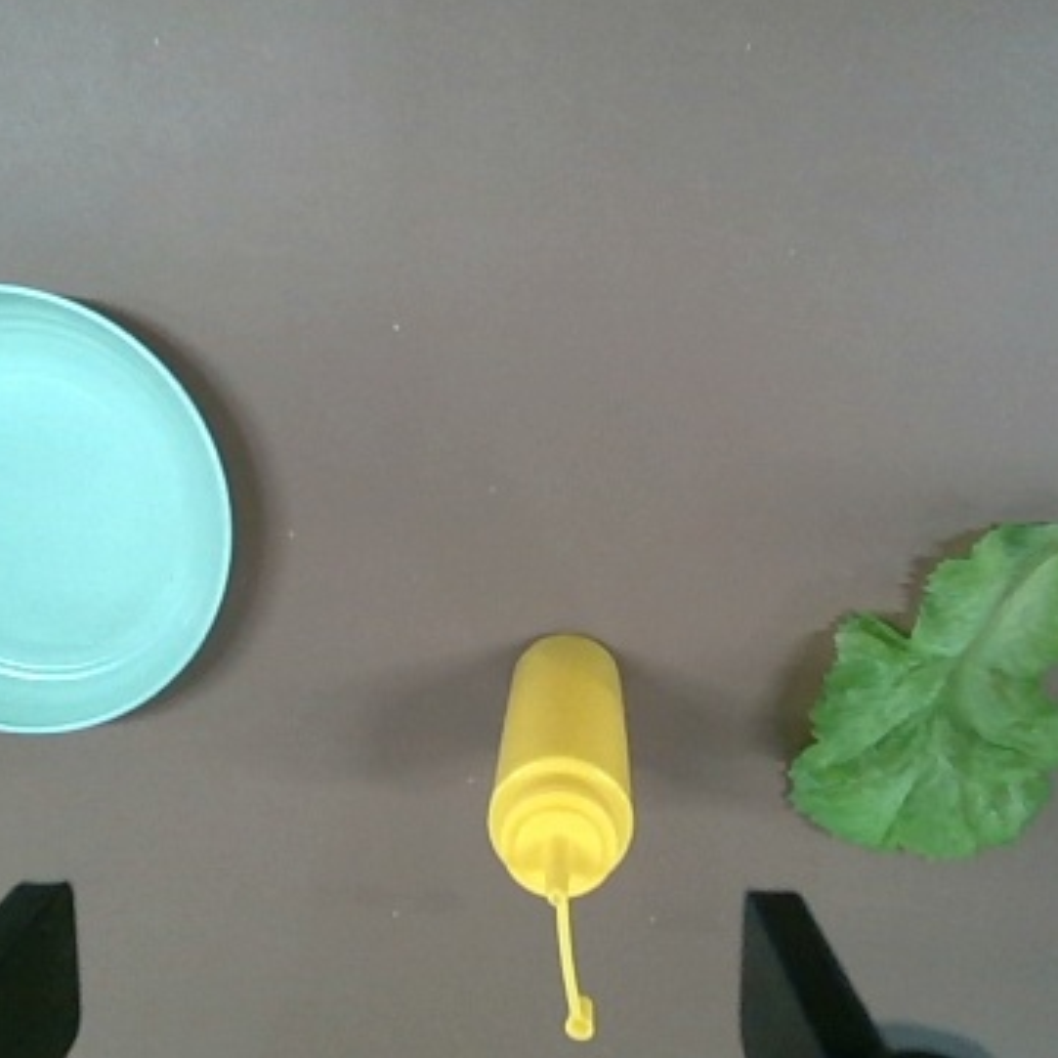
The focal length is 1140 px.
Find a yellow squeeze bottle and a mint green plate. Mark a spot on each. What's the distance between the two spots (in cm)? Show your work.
Yellow squeeze bottle: at (561, 819), depth ≈ 31.9 cm
Mint green plate: at (7, 482), depth ≈ 50.1 cm
Difference across the image ≈ 25.4 cm
Depth difference = 50.1 - 31.9 = 18.2 cm
Distance = √(difference across the image² + depth difference²) = √(25.4² + 18.2²) = 31.2 cm
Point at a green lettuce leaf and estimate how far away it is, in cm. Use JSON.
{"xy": [939, 734], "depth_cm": 48.5}
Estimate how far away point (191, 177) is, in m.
0.471
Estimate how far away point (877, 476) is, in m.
0.474
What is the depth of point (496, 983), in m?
0.542
